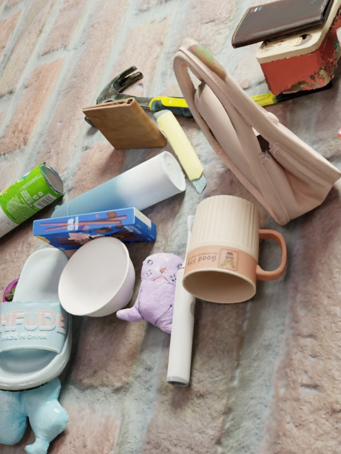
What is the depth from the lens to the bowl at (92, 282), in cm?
79.5
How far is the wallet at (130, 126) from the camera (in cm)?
93.3
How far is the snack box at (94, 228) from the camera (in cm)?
82.6
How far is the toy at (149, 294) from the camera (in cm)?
74.4
